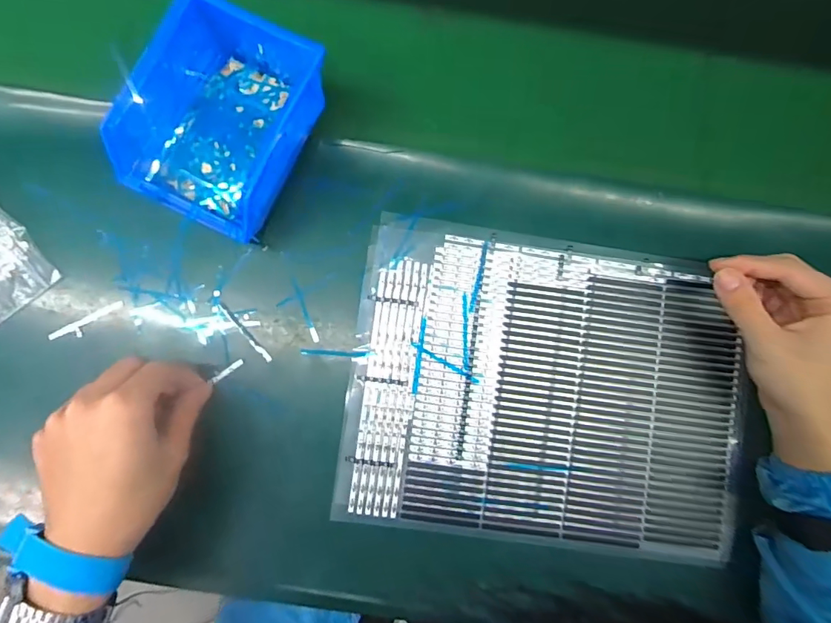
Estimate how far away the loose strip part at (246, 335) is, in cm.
37.7
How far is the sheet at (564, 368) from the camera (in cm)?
38.0
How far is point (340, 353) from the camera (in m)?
0.377
